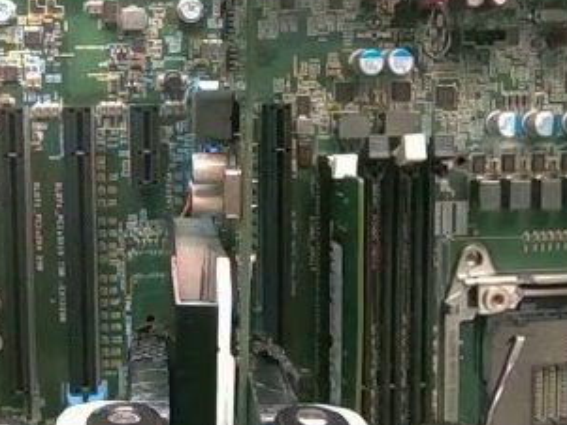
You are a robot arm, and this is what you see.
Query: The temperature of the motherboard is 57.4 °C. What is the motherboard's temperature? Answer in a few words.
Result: 57.4 °C
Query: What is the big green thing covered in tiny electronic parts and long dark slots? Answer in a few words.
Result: A computer motherboard
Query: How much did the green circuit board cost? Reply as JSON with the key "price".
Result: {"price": "can't tell from the photo"}
Query: Between the green motherboard at column 36, row 46 and the spot at column 547, row 358, how far is it? Give it in inches.
Result: About 7.8 inches, straight-line.
Query: Which one's nearer, the green motherboard at column 36, row 46 or the spot at column 547, row 358?
Result: The green motherboard is nearer.
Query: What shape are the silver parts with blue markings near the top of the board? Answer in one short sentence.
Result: They look round from this view.
Query: how far away is point column 547, row 15 from the camera in this shot
Give it in inches.
Result: It's about 9.8 inches away.
